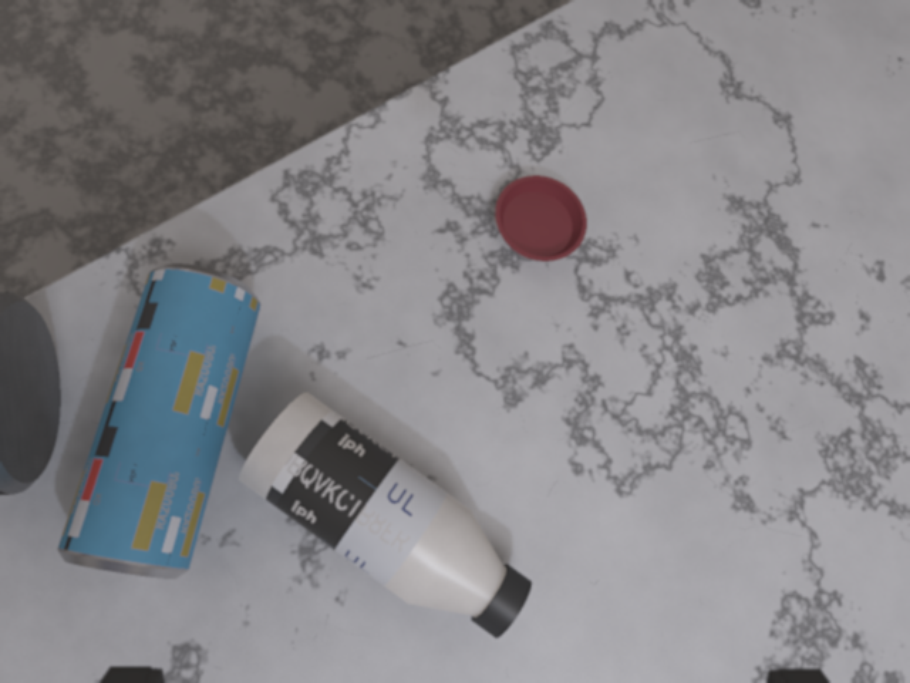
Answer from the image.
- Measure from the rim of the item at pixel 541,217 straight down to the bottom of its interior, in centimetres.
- About 0.8 centimeters.
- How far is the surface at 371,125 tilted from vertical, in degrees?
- About 90°.
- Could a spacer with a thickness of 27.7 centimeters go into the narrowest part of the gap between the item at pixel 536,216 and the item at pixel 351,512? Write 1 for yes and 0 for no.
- 0
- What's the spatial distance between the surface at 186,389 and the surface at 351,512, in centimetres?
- About 8.8 centimeters.
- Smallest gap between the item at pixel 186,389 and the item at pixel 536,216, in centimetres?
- About 13.6 centimeters.
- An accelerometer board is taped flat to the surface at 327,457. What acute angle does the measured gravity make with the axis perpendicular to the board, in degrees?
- About 9°.
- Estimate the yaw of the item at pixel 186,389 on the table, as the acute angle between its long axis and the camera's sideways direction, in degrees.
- About 80°.
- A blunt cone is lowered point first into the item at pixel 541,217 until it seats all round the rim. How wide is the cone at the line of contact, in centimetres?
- About 4.8 centimeters.
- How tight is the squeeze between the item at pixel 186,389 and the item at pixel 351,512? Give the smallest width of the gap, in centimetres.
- About 1.1 centimeters.
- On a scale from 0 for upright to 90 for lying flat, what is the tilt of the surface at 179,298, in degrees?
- About 83°.
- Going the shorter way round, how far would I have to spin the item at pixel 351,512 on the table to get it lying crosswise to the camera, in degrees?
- About 34°.
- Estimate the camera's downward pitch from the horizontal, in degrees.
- About 71°.
